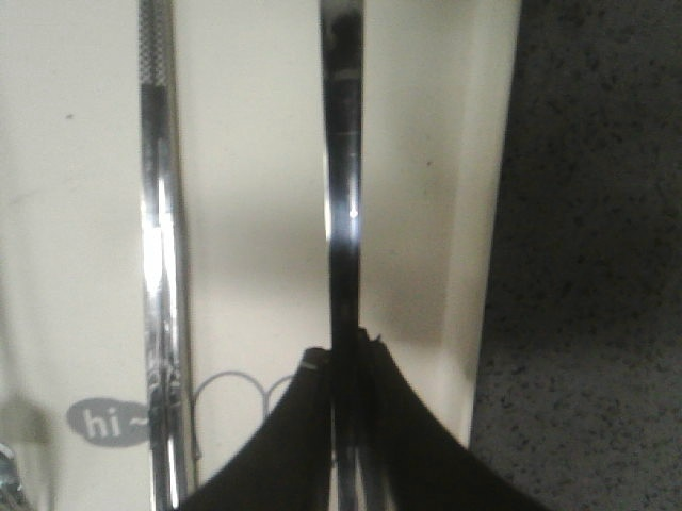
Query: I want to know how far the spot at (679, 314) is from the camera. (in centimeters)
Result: The depth is 15 centimeters.
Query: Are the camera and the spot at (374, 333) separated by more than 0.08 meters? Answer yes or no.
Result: Yes.
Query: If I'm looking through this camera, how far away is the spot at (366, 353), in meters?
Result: Roughly 0.11 meters from the viewpoint.
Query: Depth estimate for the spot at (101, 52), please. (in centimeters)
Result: Around 15 centimeters.
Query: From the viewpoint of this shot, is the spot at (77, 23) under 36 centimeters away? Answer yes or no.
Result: Yes.
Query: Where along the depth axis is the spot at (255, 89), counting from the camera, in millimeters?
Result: Depth: 147 millimeters.
